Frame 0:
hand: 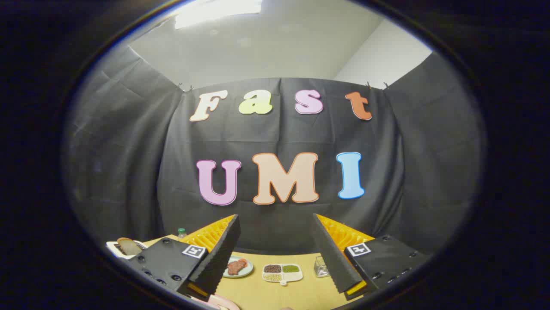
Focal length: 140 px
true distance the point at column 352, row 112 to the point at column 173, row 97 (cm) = 163.3
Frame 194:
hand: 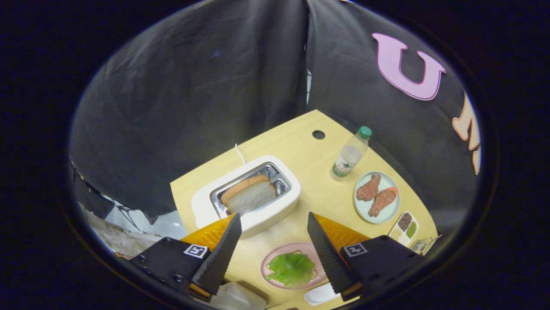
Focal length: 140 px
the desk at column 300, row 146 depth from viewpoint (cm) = 53.5
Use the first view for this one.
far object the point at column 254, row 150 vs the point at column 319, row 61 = point at column 319, row 61
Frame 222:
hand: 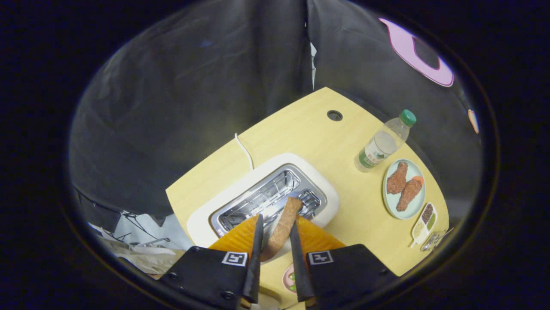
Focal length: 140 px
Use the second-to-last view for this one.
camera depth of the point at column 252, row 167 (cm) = 28.6
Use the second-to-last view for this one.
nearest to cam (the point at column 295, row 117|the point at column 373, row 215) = point at column 373, row 215
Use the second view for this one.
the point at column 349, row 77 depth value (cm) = 45.7
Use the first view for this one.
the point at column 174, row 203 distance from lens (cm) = 72.7
